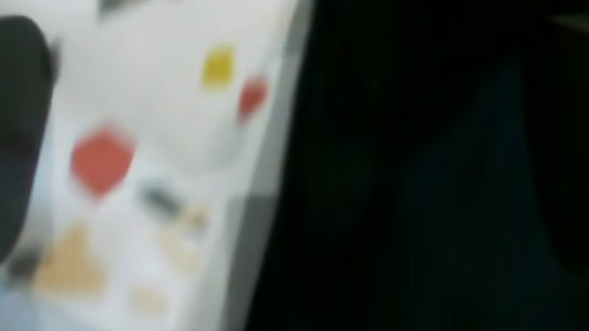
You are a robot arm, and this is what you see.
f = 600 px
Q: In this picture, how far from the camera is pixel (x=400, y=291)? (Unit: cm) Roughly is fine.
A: 11
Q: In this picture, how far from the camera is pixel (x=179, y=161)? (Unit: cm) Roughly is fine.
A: 12
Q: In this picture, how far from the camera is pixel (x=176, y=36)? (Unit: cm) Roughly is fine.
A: 12
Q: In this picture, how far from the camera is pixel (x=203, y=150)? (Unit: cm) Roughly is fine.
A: 12
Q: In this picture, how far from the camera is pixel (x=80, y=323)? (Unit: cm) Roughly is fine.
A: 13
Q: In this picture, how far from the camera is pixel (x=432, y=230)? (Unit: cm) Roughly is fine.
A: 11
